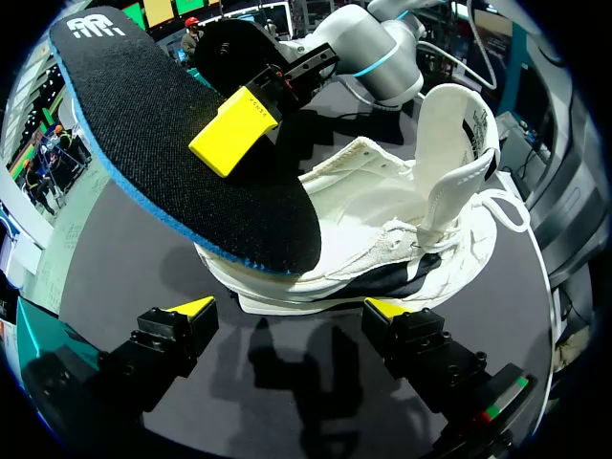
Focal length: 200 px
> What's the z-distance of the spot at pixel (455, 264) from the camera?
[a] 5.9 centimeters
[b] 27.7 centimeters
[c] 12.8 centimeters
[c] 12.8 centimeters
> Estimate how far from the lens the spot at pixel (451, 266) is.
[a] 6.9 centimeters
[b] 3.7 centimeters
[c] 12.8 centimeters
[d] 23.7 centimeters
[c] 12.8 centimeters
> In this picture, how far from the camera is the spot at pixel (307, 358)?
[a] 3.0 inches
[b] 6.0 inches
[b] 6.0 inches
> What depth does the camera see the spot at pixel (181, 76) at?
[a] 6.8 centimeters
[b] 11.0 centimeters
[a] 6.8 centimeters
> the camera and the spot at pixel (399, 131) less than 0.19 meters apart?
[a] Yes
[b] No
[b] No
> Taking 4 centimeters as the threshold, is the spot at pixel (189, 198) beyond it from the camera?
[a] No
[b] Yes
[b] Yes
